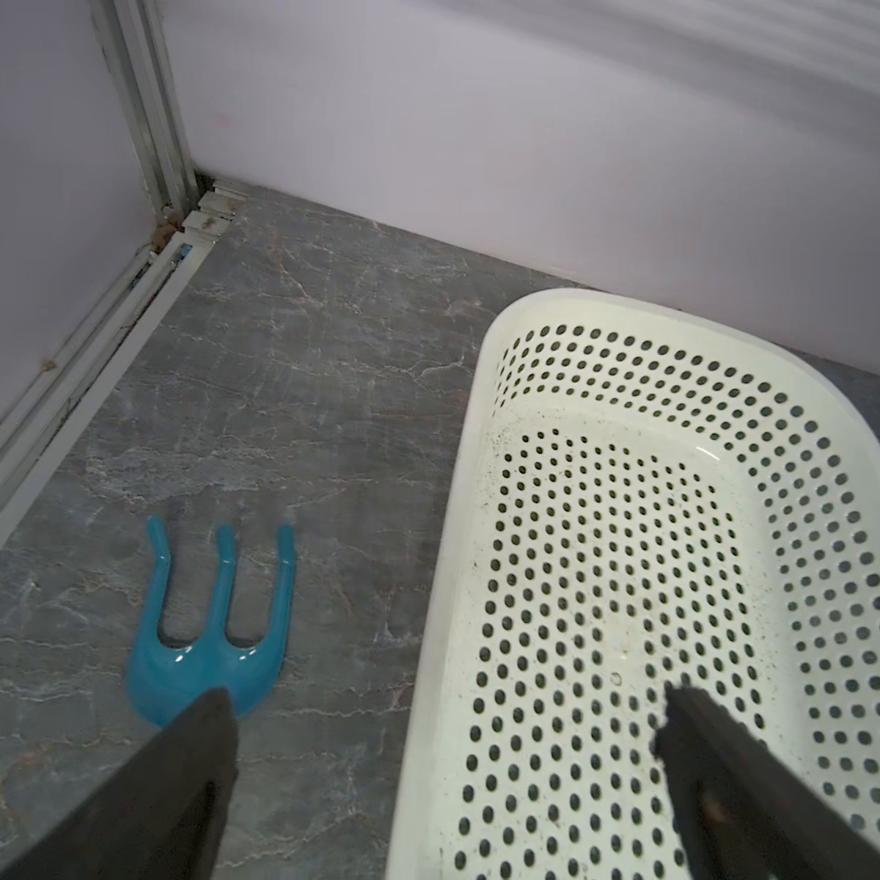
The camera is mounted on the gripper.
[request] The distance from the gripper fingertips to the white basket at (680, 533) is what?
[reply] About 28.5cm.
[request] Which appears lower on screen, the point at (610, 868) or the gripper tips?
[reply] The point at (610, 868).
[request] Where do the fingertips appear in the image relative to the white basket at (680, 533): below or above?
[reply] Below.
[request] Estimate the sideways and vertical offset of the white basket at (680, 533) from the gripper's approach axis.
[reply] Right by 15.8cm / down by 11.8cm.
